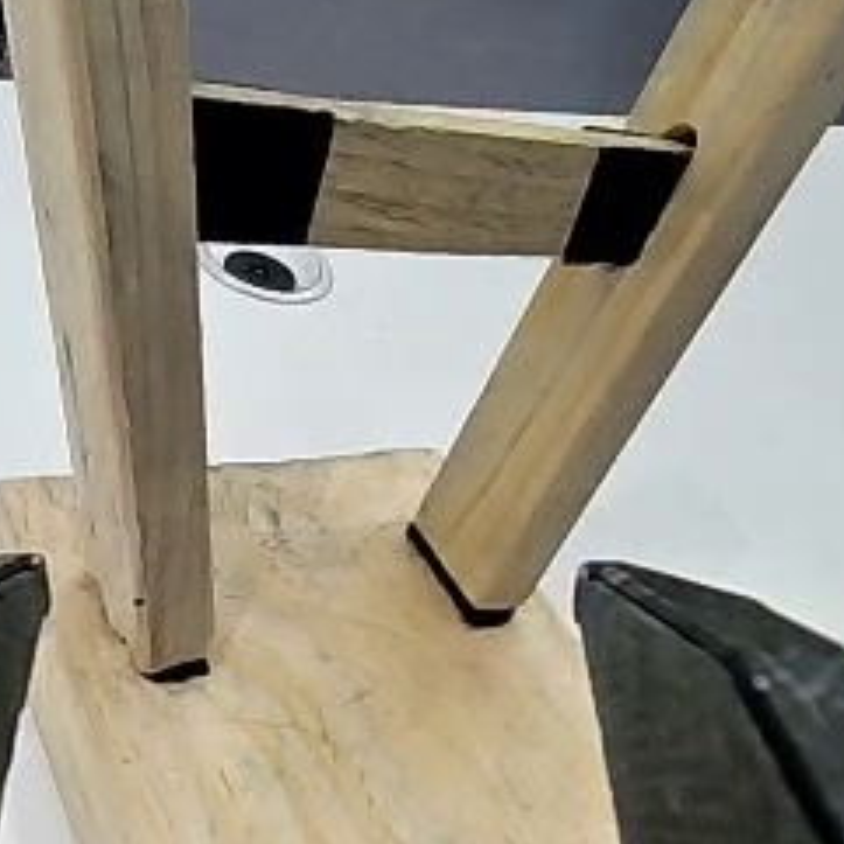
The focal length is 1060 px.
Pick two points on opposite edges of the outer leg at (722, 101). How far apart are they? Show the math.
True span ≈ 3.3 cm
Edges: (660, 65), (808, 153)
Apparent span = √((808 − 660)² + (153 − 65)²) = 172 px
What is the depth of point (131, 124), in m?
0.148
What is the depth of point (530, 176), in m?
0.193
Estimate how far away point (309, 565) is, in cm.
26.6
